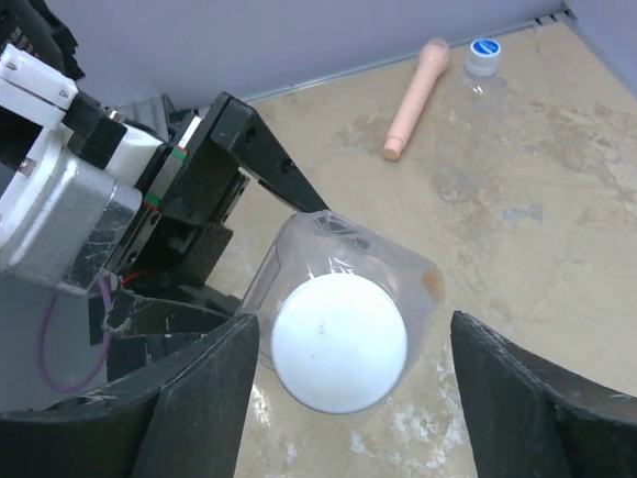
Question: After a horizontal flip of the picture, which one should I tell a viewer is the rightmost, the small bottle at pixel (481, 68) or the white cap at pixel (337, 342)?
a) the white cap b) the small bottle
Answer: a)

Question: If the robot collected items in top-down order as shown in the photo, which of the small bottle at pixel (481, 68) or the white cap at pixel (337, 342) would be collected earlier?
a) the white cap b) the small bottle
Answer: b)

Question: Tapping the small bottle at pixel (481, 68) on its right side as the camera sees it: will that move the small bottle at pixel (481, 68) away from the white cap at pixel (337, 342)?
a) no b) yes
Answer: a)

Question: Does `assert z(the small bottle at pixel (481, 68)) <= z(the white cap at pixel (337, 342))` pass, with z the distance along the camera's optical axis?
a) no b) yes
Answer: a)

Question: Is the sign of range_to(the white cap at pixel (337, 342)) minus range_to(the small bottle at pixel (481, 68)) negative or positive?
a) negative b) positive
Answer: a)

